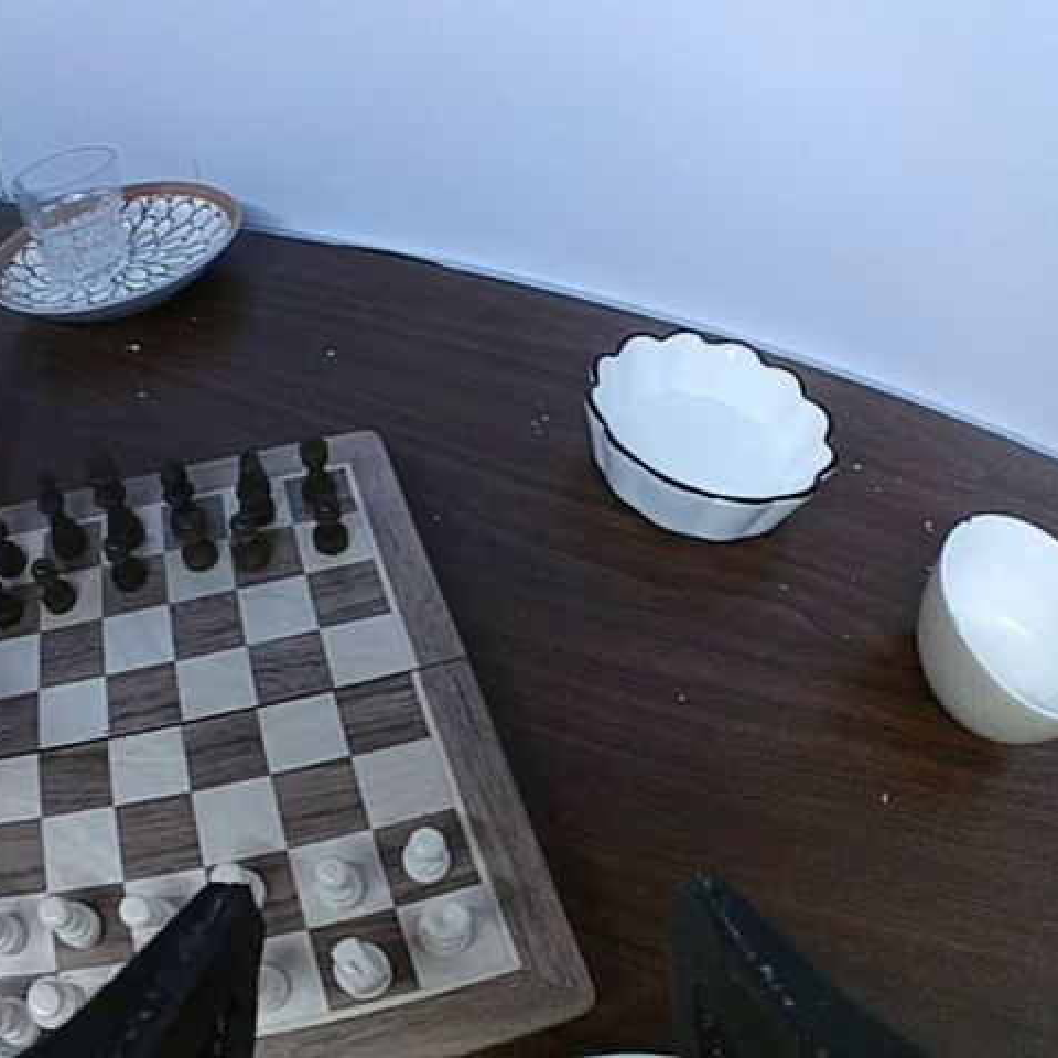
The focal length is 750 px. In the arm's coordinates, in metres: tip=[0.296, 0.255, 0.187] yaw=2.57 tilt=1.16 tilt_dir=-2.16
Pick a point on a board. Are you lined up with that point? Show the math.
Board: at (278, 717)
Spot straight below the gripper: (454, 1017)
Error right in the image ≈ -0.066 m
Error up in the image ≈ 0.110 m
Image right, in the arm's axes = (cos(yaw), sin(yaw)) = (cos(2.57), sin(2.57)) = (-0.841, 0.541)
Image up, in the arm's axes = (-sin(yaw), cos(yaw)) = (-0.541, -0.841)
Move = error right · image right + error up · image up = -0.066 · (-0.841, 0.541) + 0.110 · (-0.541, -0.841) = (-0.004, -0.128) m
Target = tip + move = (0.296, 0.255) + (-0.004, -0.128) = (0.292, 0.127) m
Length of the move = √((-0.004)² + (-0.128)²) = 0.128 m
Lined up (within 0.02 m)? 0.128 ≥ 0.02, so no
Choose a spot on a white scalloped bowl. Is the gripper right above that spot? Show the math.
White scalloped bowl: at (710, 439)
Spot straight below the gripper: (454, 1017)
Error right in the image ≈ 0.150 m
Error up in the image ≈ 0.295 m
Image right, in the arm's axes = (cos(yaw), sin(yaw)) = (cos(2.57), sin(2.57)) = (-0.841, 0.541)
Image up, in the arm's axes = (-sin(yaw), cos(yaw)) = (-0.541, -0.841)
Move = error right · image right + error up · image up = 0.150 · (-0.841, 0.541) + 0.295 · (-0.541, -0.841) = (-0.286, -0.167) m
Target = tip + move = (0.296, 0.255) + (-0.286, -0.167) = (0.010, 0.088) m
Length of the move = √((-0.286)² + (-0.167)²) = 0.331 m
Lined up (within 0.02 m)? 0.331 ≥ 0.02, so no
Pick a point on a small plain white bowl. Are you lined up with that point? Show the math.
Small plain white bowl: at (1023, 655)
Spot straight below the gripper: (454, 1017)
Error right in the image ≈ 0.296 m
Error up in the image ≈ 0.133 m
Image right, in the arm's axes = (cos(yaw), sin(yaw)) = (cos(2.57), sin(2.57)) = (-0.841, 0.541)
Image up, in the arm's axes = (-sin(yaw), cos(yaw)) = (-0.541, -0.841)
Move = error right · image right + error up · image up = 0.296 · (-0.841, 0.541) + 0.133 · (-0.541, -0.841) = (-0.321, 0.048) m
Target = tip + move = (0.296, 0.255) + (-0.321, 0.048) = (-0.025, 0.303) m
Length of the move = √((-0.321)² + 0.048²) = 0.325 m
Lined up (within 0.02 m)? 0.325 ≥ 0.02, so no
